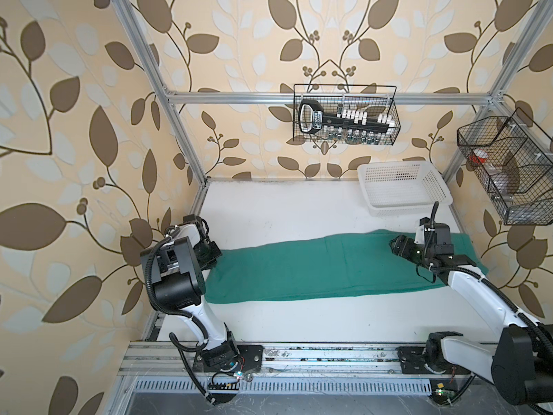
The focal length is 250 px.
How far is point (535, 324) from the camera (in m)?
0.430
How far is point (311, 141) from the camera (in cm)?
112.0
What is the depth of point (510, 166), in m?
0.825
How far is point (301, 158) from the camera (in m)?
1.166
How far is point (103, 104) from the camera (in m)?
0.681
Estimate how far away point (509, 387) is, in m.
0.422
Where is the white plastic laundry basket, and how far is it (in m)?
(410, 187), 1.198 m
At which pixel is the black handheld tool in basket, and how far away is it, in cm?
(312, 118), 86.1 cm
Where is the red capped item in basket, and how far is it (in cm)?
(479, 154), 89.0 cm
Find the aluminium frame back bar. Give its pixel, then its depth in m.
(174, 98), 0.927 m
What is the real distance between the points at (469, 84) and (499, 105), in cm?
12.8
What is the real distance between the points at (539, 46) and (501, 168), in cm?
37.0
